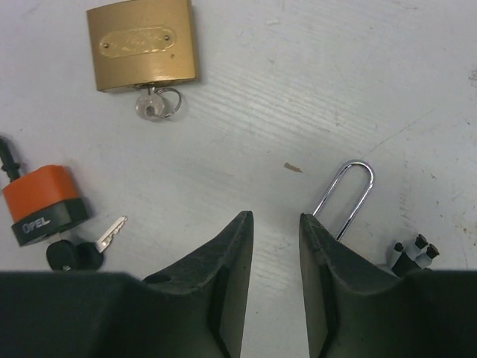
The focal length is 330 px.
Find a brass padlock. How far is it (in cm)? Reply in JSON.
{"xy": [140, 29], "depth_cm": 19.6}
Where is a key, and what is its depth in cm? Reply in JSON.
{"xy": [69, 257], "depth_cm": 21.5}
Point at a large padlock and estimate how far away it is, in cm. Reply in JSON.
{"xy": [45, 203], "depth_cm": 20.6}
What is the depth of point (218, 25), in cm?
20.8
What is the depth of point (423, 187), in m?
0.209
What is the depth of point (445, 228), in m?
0.210
